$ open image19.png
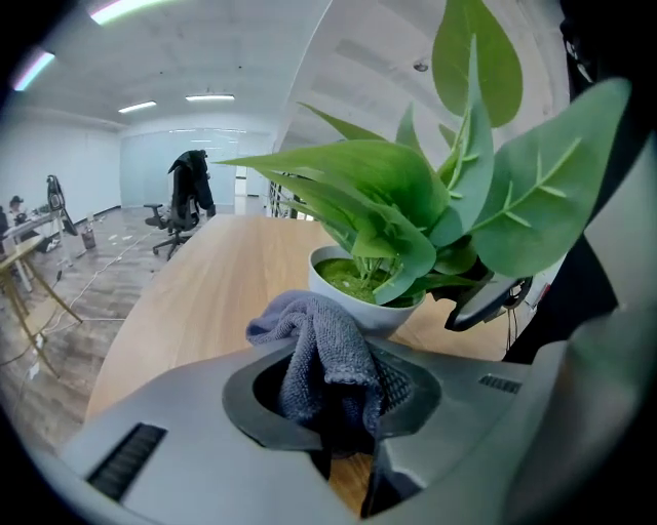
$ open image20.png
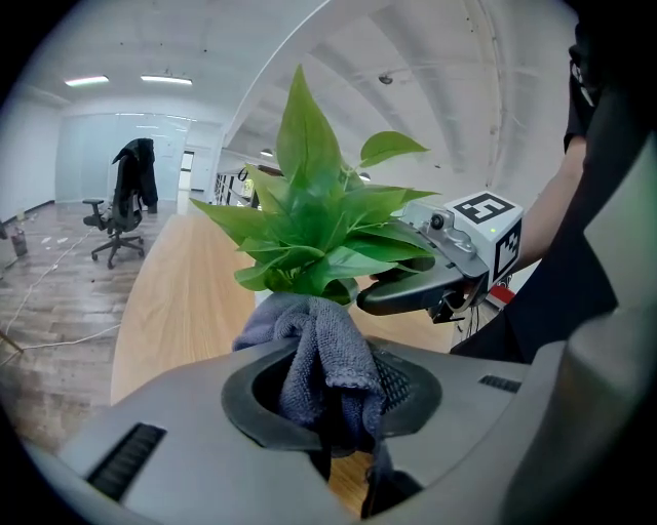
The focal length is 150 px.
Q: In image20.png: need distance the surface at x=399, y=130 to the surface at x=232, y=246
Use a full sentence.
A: The surface at x=232, y=246 lies at a distance from the surface at x=399, y=130 of about 5.18 m.
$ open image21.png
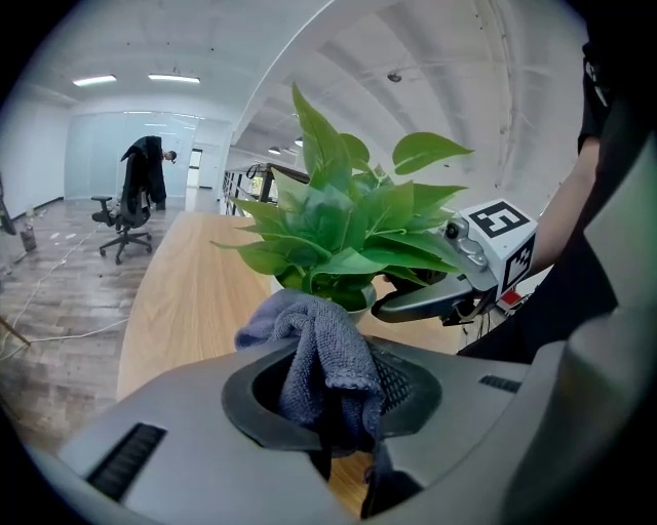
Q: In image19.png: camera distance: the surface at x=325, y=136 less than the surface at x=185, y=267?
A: No.
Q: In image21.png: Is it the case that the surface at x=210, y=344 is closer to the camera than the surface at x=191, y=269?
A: Yes.
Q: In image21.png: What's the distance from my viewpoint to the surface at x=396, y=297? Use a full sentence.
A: The distance from the camera to the surface at x=396, y=297 comes out to 0.13 m.
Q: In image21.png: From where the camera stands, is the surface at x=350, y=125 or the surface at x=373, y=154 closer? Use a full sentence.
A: Weighing the surface at x=350, y=125 against the surface at x=373, y=154 for camera distance, the nearer is the surface at x=350, y=125.
